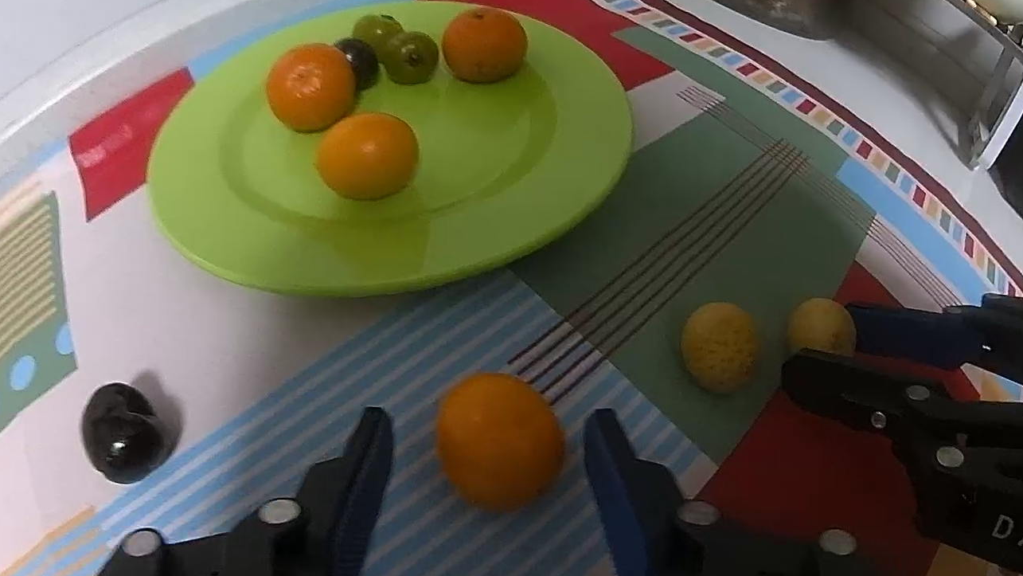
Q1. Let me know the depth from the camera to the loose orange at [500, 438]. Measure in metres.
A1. Roughly 0.108 metres.

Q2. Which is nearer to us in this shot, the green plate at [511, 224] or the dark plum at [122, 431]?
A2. It's the dark plum.

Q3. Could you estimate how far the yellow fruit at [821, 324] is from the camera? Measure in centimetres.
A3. That's 13.1 centimetres.

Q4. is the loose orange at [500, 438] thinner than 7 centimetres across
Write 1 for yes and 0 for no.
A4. 1

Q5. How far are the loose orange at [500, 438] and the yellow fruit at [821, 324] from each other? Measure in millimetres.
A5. It comes to 110 millimetres.

